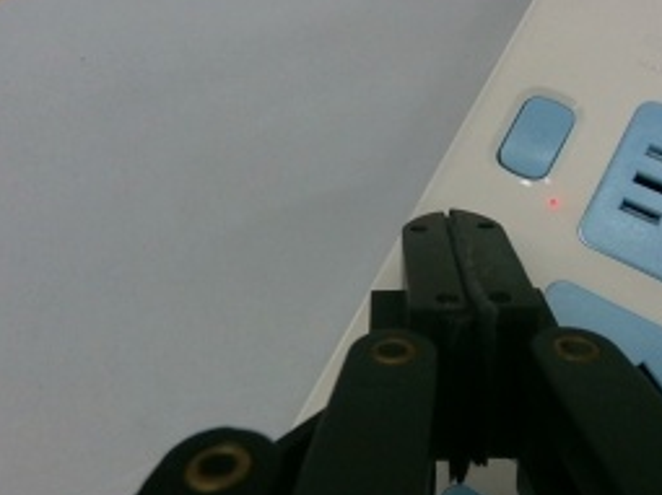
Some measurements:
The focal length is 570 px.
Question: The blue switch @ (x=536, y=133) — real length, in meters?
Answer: 0.018 meters

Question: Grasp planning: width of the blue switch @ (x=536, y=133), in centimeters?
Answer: 1.1 centimeters

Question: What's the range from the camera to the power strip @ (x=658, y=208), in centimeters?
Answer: 10.8 centimeters

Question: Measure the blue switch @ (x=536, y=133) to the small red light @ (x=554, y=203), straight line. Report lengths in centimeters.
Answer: 1.6 centimeters

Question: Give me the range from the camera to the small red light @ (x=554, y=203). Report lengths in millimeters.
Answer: 112 millimeters

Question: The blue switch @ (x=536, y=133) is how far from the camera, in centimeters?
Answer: 11.7 centimeters

